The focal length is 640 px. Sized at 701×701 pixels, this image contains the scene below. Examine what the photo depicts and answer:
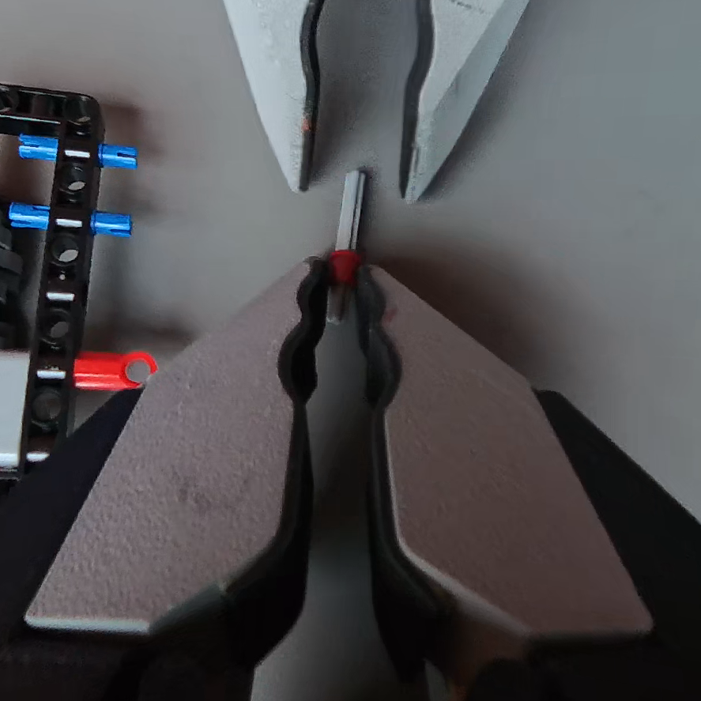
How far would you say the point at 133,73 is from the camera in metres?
0.163

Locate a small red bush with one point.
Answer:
(341, 266)

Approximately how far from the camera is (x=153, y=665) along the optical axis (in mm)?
62

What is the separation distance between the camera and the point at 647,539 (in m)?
0.075

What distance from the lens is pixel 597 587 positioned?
0.069 m

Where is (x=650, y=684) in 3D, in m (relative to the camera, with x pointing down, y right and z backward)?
(0.031, 0.028, -0.061)

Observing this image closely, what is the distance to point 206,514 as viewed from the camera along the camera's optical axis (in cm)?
7.7

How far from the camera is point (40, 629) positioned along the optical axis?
0.212 feet

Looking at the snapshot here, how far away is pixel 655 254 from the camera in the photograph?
157mm

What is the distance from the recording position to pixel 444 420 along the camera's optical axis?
0.298ft

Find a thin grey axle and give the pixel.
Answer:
(352, 209)
